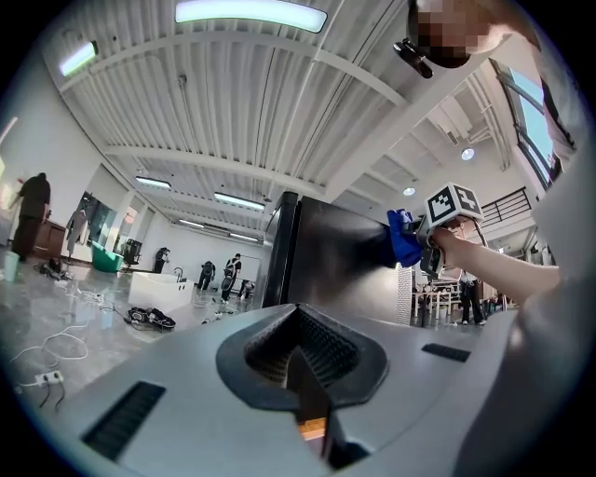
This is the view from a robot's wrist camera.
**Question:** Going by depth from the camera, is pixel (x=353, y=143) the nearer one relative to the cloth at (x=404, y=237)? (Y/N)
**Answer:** N

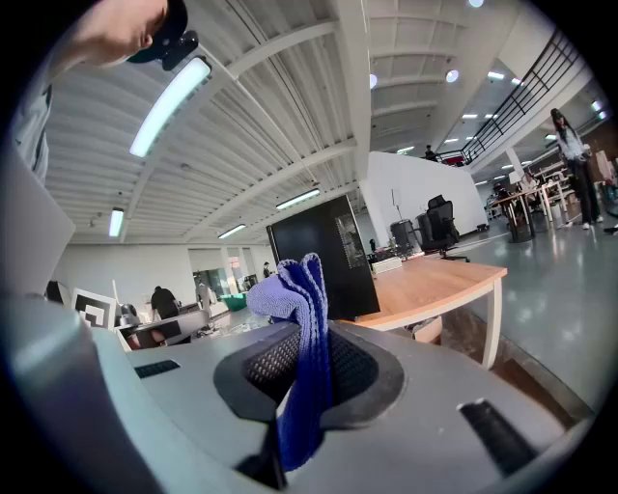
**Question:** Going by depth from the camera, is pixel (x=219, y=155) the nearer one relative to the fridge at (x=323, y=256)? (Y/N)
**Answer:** N

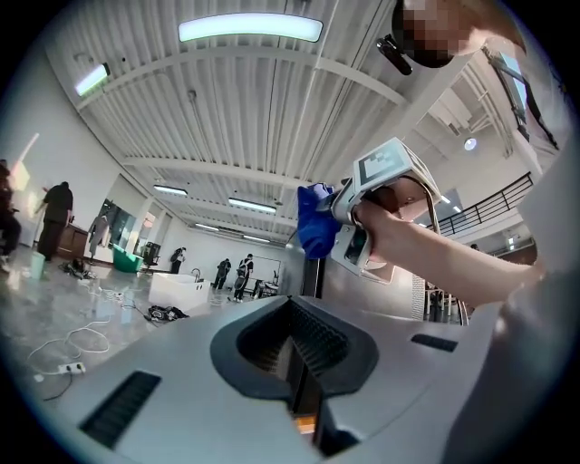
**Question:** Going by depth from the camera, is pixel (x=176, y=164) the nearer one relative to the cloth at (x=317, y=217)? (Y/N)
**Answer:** N

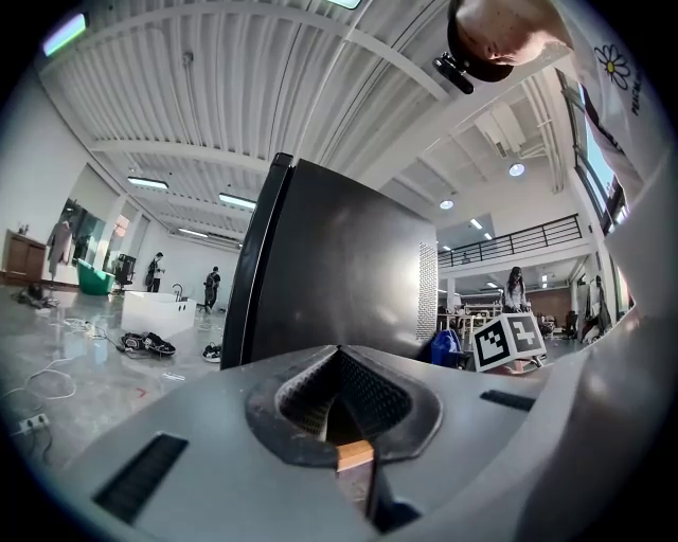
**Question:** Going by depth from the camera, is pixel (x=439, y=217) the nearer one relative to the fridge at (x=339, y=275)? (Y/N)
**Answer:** N

